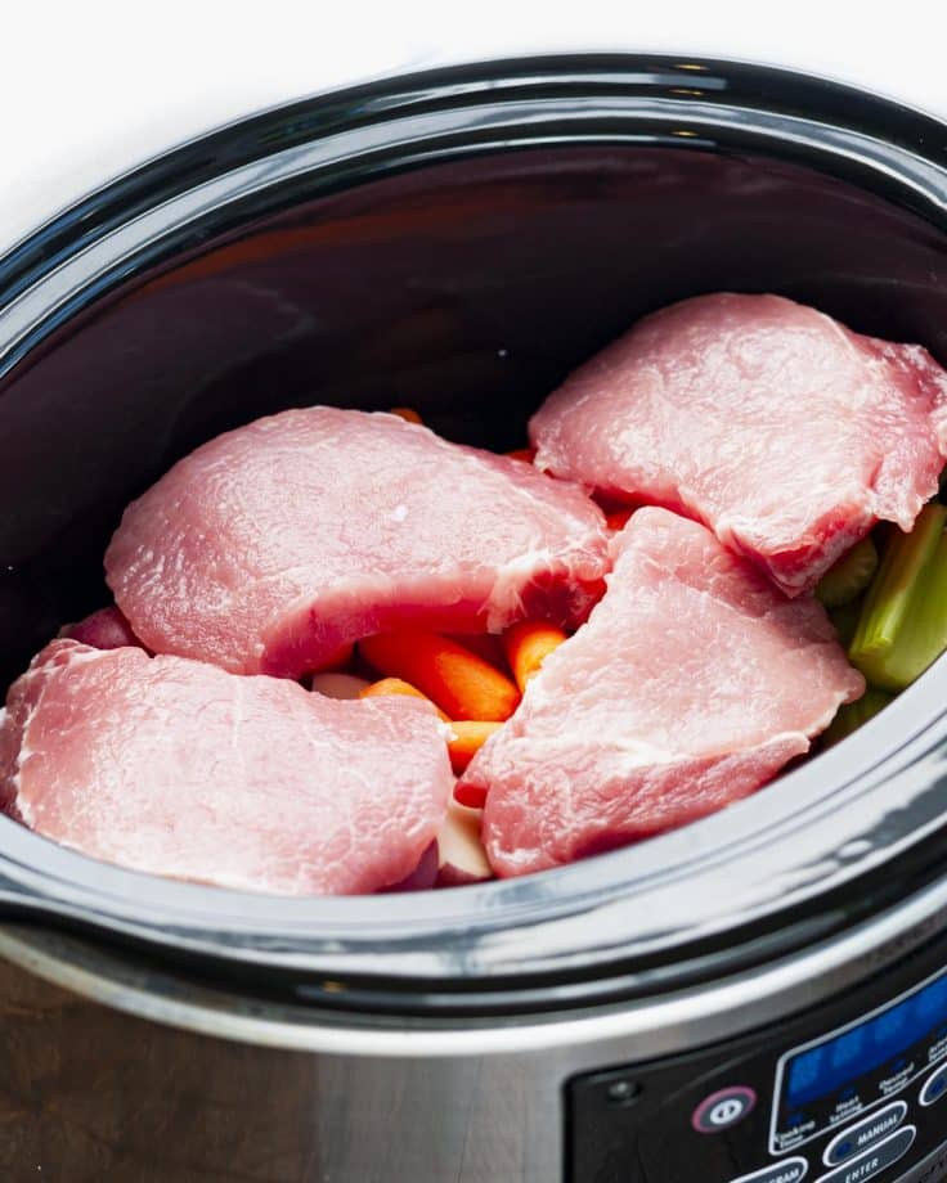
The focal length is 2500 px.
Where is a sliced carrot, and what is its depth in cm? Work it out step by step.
Pixel: (443, 673)
Opposite edges: (366, 638), (515, 706)
Apparent size = √((515 - 366)² + (706 - 638)²) = 164 px
True size ≈ 3.9 cm
Depth = focal length · true size / apparent size = 2500 · 3.9 / 164 = 59.5 cm
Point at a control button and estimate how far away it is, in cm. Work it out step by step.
Pixel: (865, 1133)
Opposite edges: (824, 1160), (906, 1105)
Apparent size = √((906 - 824)² + (1160 - 1105)²) = 99 px
True size ≈ 2.0 cm
Depth = focal length · true size / apparent size = 2500 · 2.0 / 99 = 50.5 cm
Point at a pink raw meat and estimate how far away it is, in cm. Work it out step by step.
Pixel: (345, 541)
Opposite edges: (106, 557), (604, 526)
Apparent size = √((604 - 106)² + (557 - 526)²) = 499 px
True size ≈ 11.9 cm
Depth = focal length · true size / apparent size = 2500 · 11.9 / 499 = 59.6 cm
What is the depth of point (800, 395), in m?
0.610
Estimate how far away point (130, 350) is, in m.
0.608
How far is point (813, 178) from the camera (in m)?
0.613
